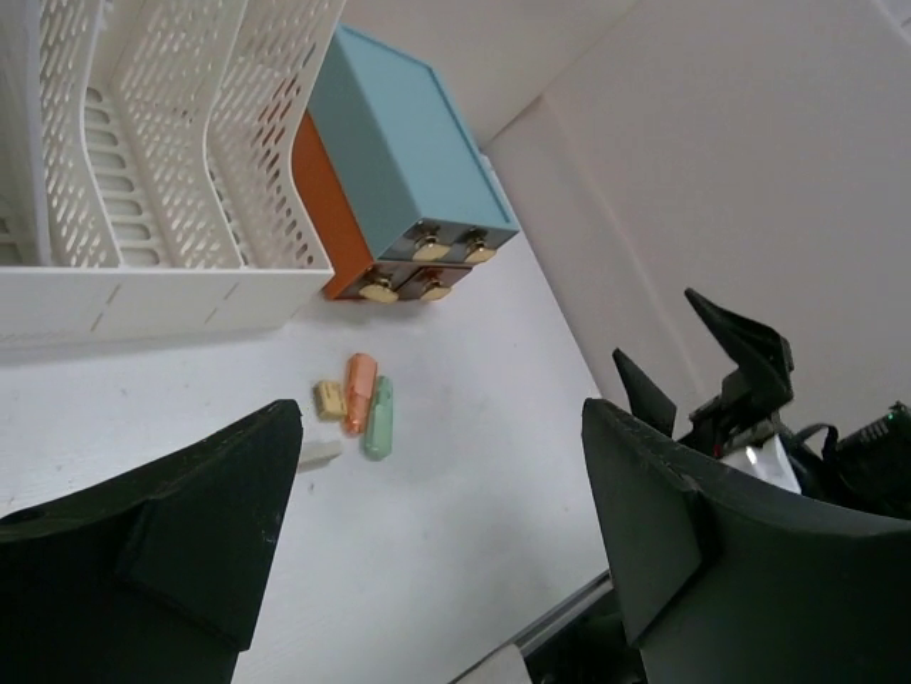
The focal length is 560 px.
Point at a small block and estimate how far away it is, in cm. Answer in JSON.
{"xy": [328, 392], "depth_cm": 49.2}
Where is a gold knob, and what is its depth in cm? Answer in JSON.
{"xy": [429, 250], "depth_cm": 51.5}
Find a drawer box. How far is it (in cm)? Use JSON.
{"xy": [422, 193], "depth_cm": 49.5}
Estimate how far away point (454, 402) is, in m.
0.624
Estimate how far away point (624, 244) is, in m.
0.869
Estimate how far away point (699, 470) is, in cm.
9.2
